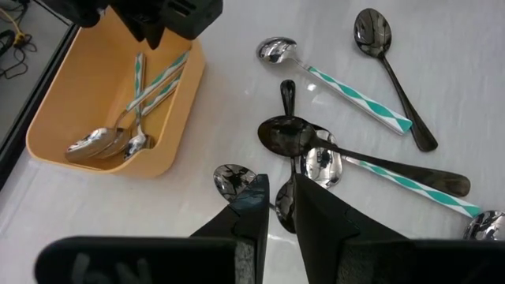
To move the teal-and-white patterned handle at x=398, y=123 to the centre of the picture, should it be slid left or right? left
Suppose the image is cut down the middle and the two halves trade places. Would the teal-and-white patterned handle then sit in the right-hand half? no
